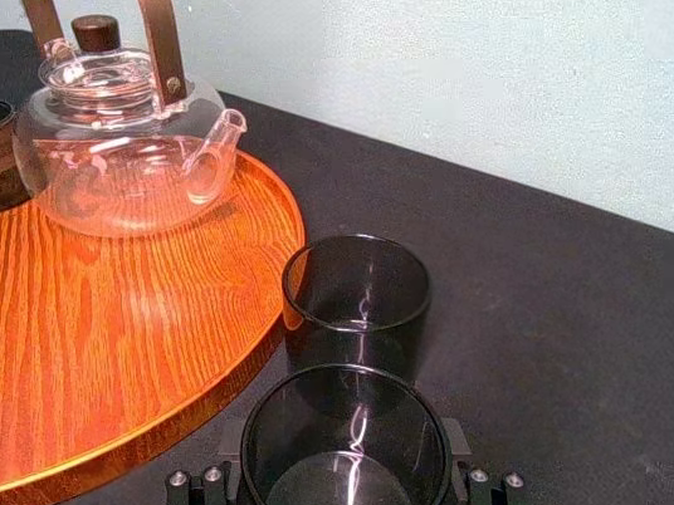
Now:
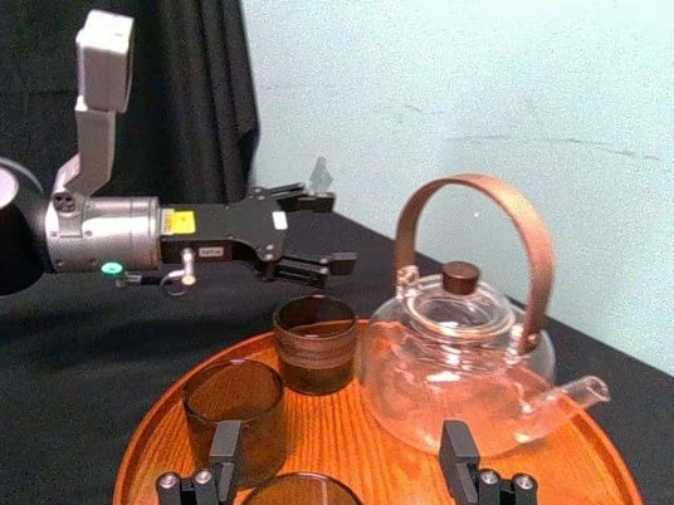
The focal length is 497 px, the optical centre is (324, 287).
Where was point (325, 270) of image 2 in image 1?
out of view
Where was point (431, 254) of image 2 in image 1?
hidden
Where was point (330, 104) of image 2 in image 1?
out of view
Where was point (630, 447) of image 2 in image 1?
[320, 200]
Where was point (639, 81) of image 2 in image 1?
out of view
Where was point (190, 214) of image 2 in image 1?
out of view
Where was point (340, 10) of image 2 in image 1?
out of view
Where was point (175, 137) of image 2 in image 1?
out of view
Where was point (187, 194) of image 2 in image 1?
out of view
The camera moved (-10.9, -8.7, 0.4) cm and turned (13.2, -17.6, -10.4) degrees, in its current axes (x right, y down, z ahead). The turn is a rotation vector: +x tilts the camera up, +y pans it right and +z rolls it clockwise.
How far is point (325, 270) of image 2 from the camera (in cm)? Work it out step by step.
Same point in image 1: out of view, so can't triangulate
Depth ≈ 37.9 cm
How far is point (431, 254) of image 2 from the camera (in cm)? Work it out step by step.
Same point in image 1: hidden, so can't triangulate
Depth ≈ 68.0 cm
